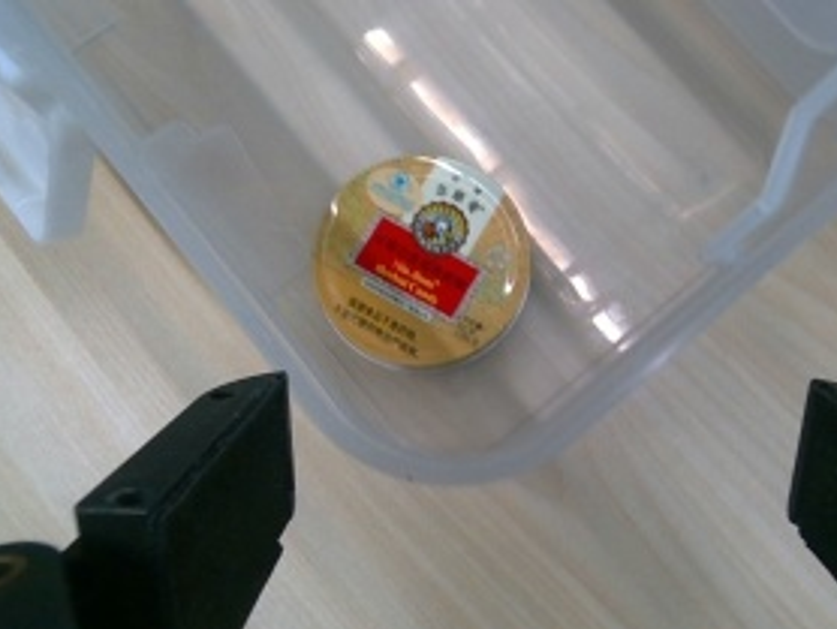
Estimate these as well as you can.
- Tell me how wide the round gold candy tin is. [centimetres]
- 6.5 cm
